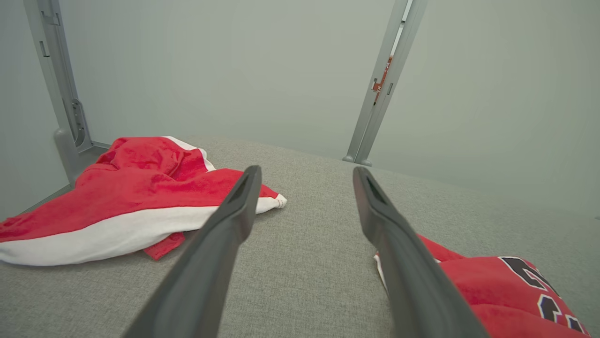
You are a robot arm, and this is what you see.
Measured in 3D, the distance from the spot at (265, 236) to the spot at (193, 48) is 66.5 centimetres.
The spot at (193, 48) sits 68.7 centimetres from the camera.
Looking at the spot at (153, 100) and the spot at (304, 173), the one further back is the spot at (153, 100).
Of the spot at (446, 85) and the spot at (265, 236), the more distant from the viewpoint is the spot at (446, 85).
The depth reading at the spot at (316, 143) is 79.7 centimetres.
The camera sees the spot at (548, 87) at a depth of 62.9 centimetres.
